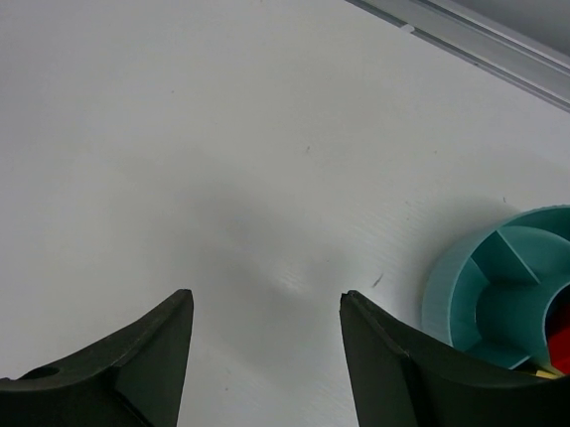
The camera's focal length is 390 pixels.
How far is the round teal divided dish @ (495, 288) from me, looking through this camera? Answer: 28.1 cm
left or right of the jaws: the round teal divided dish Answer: right
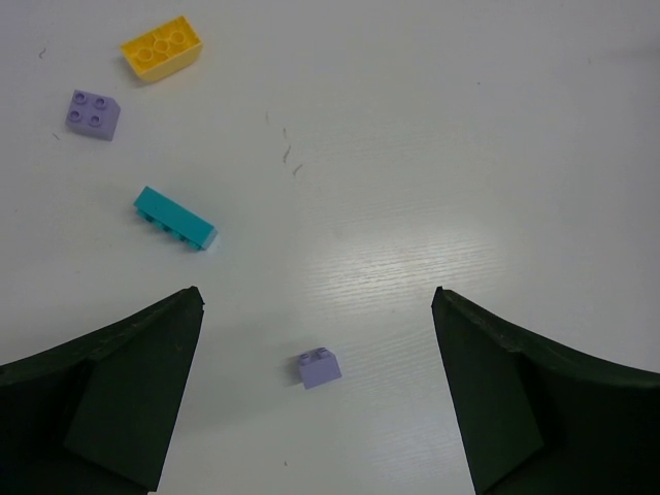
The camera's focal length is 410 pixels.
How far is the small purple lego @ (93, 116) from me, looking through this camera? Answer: 33.3 cm
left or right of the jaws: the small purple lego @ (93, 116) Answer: left
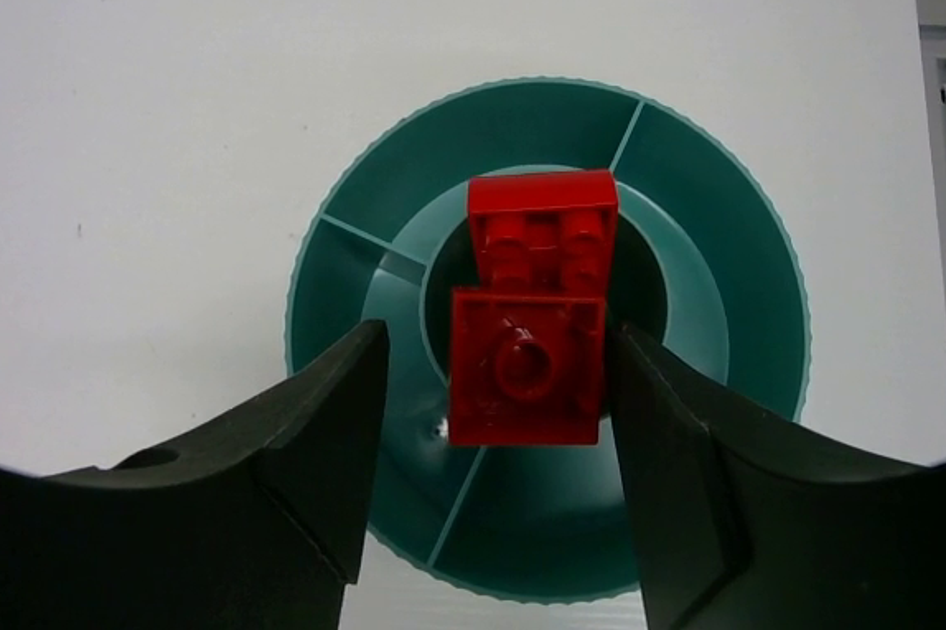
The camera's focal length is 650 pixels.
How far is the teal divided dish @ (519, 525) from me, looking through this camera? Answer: 20.9 cm
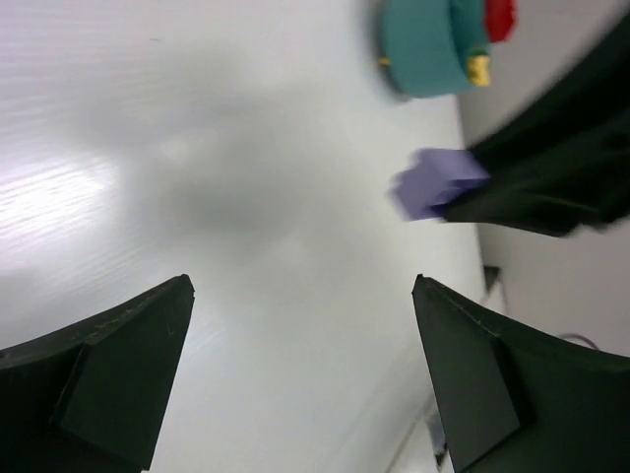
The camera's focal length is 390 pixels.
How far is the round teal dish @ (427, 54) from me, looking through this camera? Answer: 43.4 cm
